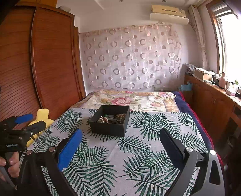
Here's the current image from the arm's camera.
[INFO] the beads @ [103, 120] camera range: 36.8cm
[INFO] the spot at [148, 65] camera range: 194.8cm
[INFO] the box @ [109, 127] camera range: 30.5cm
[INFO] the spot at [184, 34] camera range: 144.5cm
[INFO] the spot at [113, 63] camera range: 207.7cm
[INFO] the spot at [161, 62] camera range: 184.6cm
